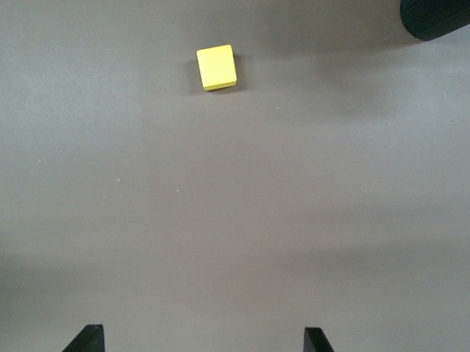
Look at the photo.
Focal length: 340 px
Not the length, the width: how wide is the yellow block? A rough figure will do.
~5 centimetres
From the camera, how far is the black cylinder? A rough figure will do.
~43 centimetres
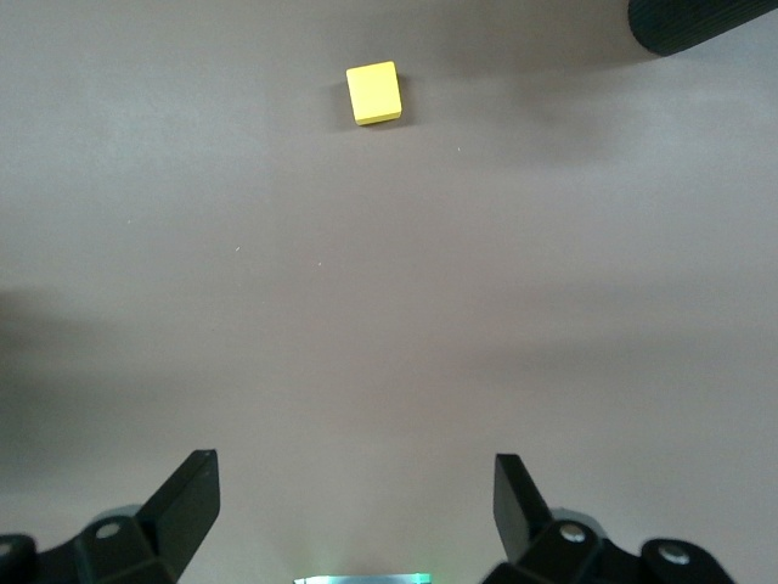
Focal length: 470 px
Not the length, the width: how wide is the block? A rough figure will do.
~5 centimetres
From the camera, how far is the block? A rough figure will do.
~48 centimetres
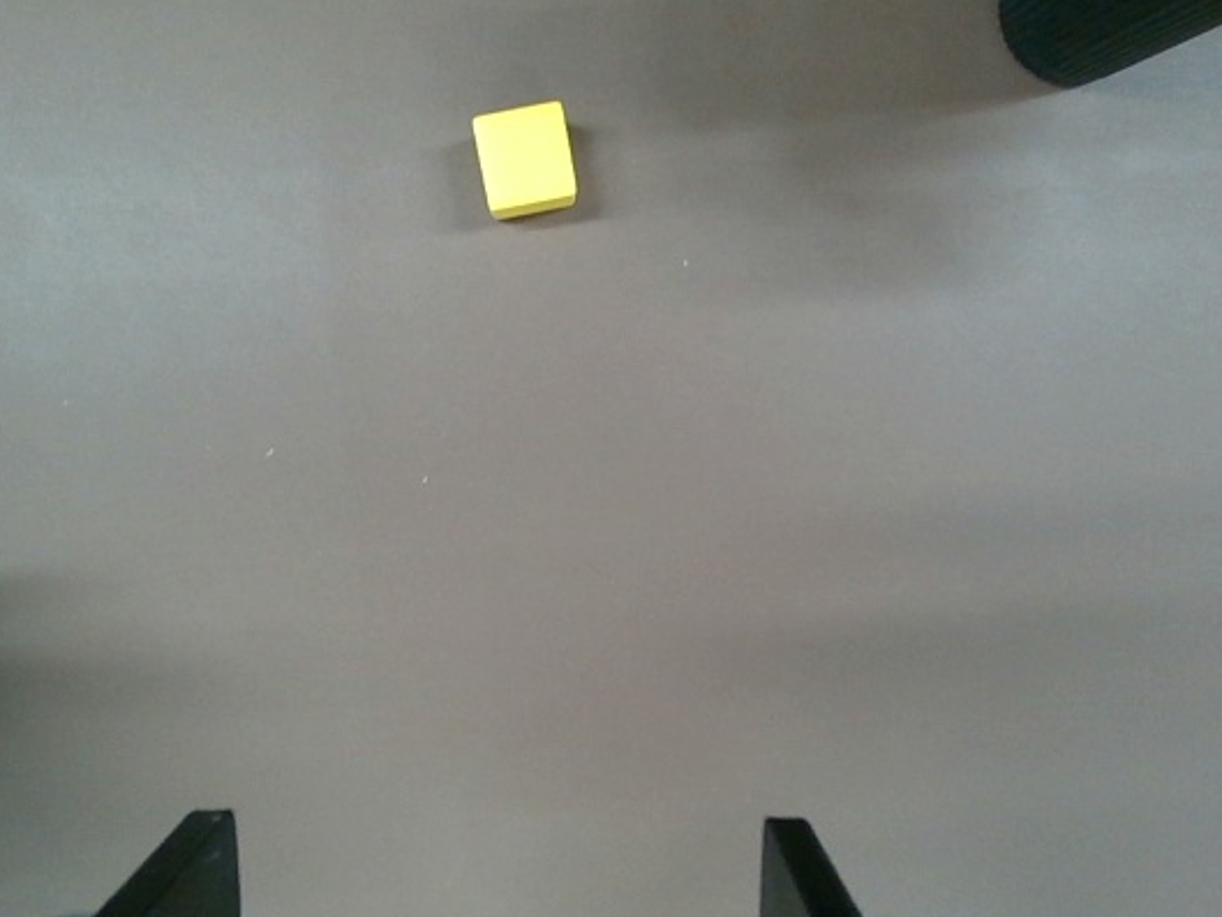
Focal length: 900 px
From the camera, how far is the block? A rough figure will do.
~49 centimetres
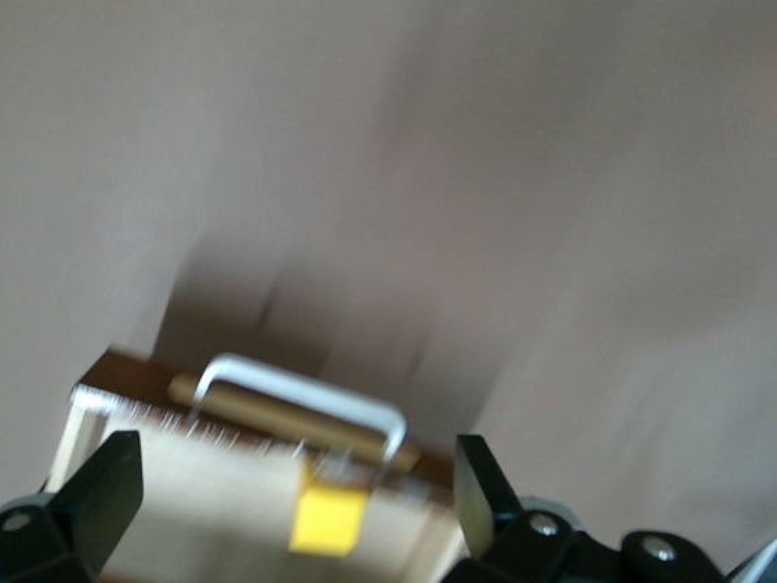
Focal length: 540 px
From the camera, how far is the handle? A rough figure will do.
~43 centimetres
